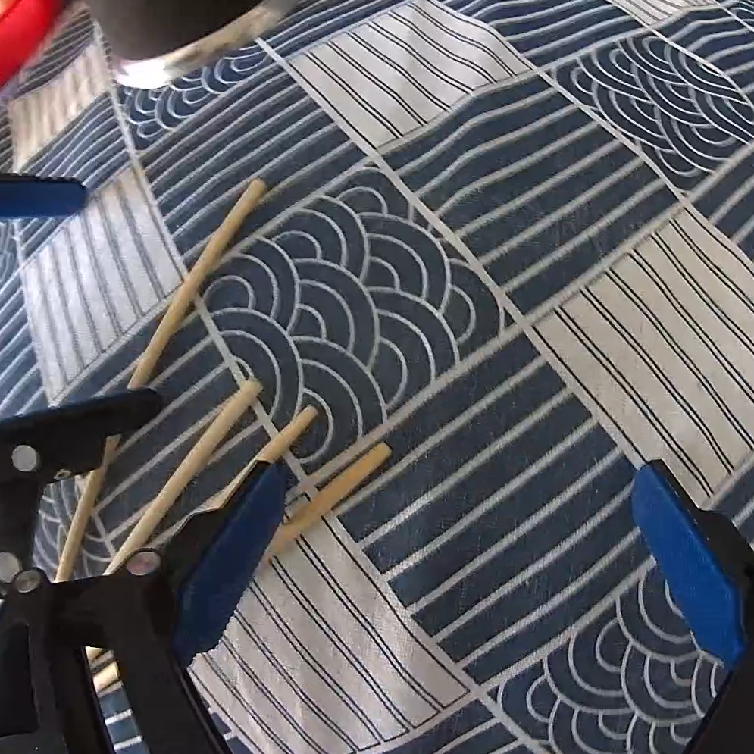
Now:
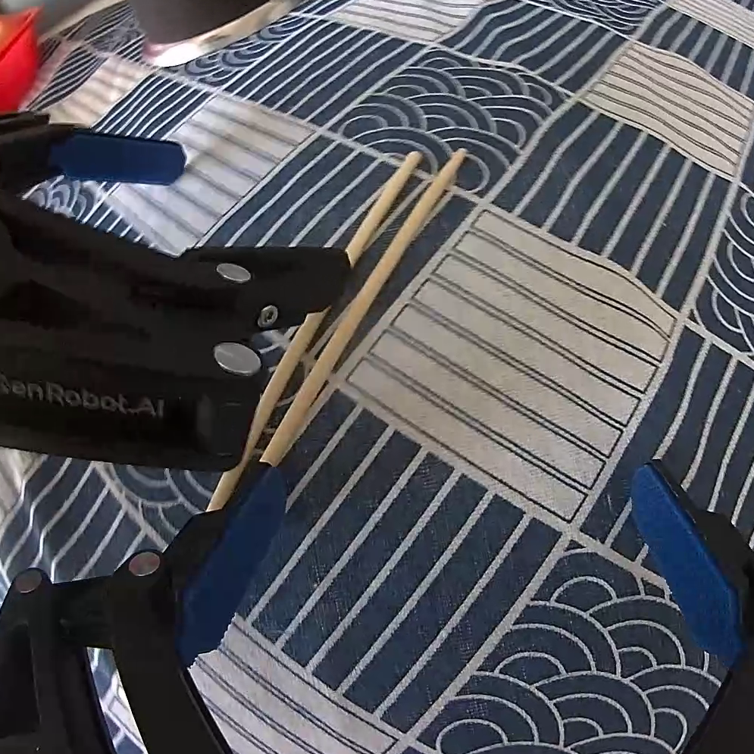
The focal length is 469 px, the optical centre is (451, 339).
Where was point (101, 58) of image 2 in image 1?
[91, 42]
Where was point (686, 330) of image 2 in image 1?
[471, 705]
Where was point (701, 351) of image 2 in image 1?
[477, 727]
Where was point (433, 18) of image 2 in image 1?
[404, 100]
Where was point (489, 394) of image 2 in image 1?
[247, 677]
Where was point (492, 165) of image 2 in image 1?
[340, 429]
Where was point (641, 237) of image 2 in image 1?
[479, 595]
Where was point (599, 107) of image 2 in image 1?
[550, 352]
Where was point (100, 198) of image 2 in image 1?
[18, 269]
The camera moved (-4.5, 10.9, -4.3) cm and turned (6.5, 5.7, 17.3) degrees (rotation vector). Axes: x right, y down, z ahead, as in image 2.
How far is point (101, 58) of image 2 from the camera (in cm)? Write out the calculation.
Same point in image 1: (91, 42)
Lens distortion: too large to triangulate
Estimated depth ≈ 22.1 cm
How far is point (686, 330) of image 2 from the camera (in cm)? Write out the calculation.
Same point in image 1: (471, 705)
Lens distortion: too large to triangulate
Estimated depth ≈ 13.2 cm
